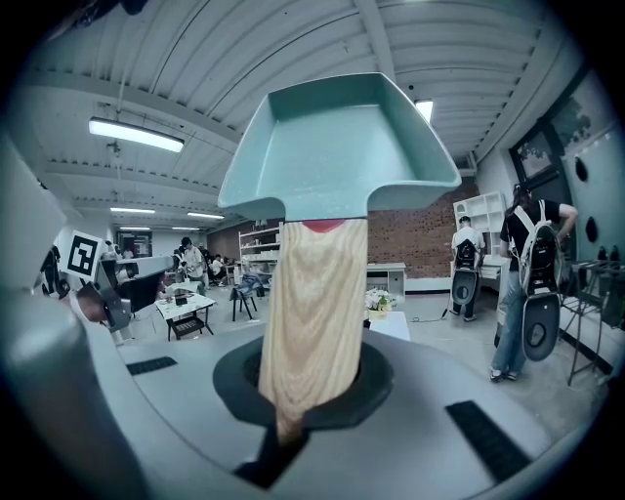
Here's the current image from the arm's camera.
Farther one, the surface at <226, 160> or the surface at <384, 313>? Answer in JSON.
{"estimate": "surface at <226, 160>"}
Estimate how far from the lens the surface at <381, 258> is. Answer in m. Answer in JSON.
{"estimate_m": 3.39}
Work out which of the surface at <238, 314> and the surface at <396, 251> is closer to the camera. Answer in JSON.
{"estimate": "surface at <238, 314>"}
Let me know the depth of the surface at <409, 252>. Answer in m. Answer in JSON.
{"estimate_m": 3.06}
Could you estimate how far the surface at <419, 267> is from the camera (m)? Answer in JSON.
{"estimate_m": 2.96}
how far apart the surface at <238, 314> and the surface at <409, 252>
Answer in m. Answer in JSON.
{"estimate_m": 4.05}
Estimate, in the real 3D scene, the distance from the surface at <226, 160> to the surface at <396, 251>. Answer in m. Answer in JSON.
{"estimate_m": 4.10}
